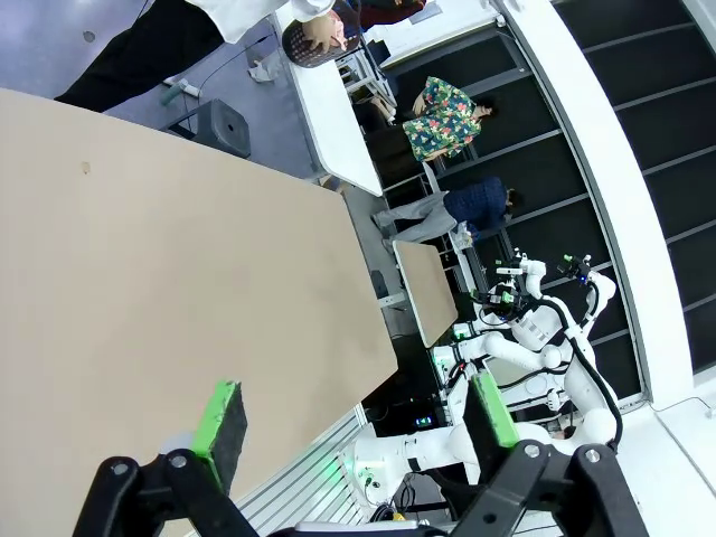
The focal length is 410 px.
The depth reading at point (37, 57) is 1.2 metres.
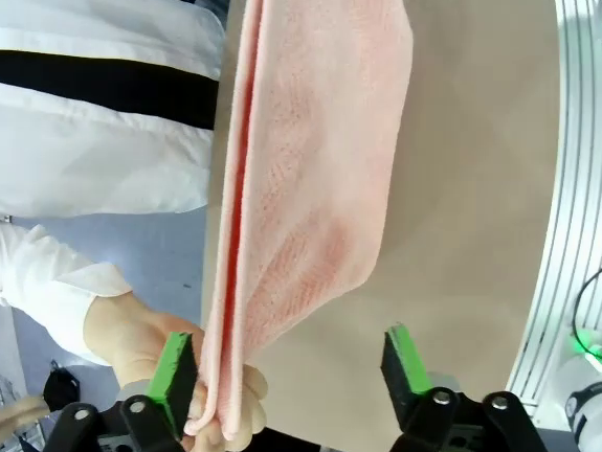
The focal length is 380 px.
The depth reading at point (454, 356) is 0.6 metres.
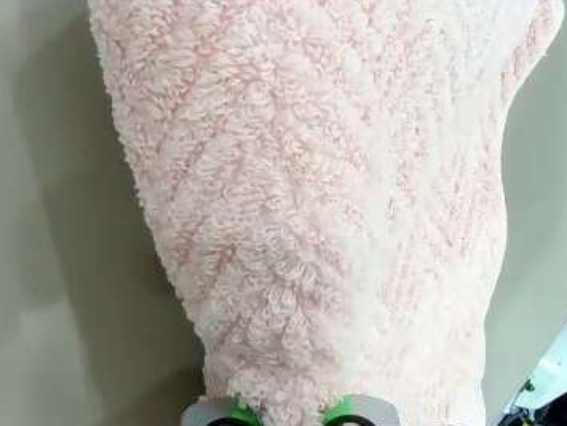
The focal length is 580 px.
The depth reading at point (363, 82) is 0.1 metres.
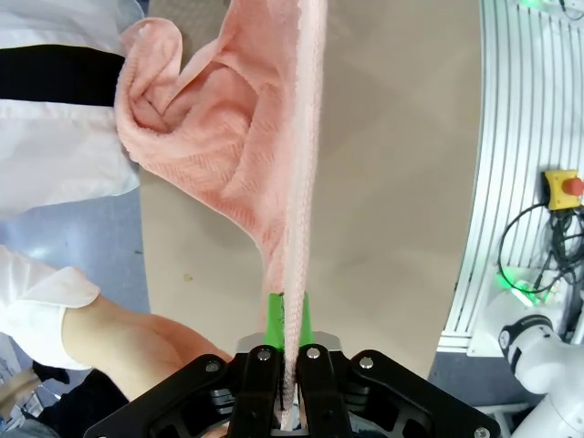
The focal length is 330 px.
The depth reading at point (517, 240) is 0.6 metres.
